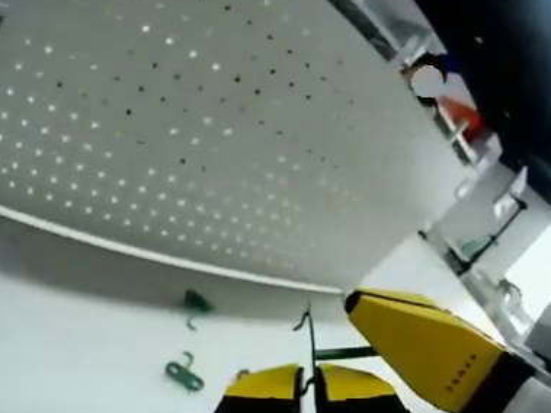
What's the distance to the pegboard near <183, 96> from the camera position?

27.7 cm

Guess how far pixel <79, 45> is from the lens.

20.5 cm

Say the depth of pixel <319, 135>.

36.0 cm

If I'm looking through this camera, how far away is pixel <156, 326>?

31.8 cm

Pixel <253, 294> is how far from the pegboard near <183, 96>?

31.9 cm

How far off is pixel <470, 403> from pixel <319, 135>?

32.8 cm

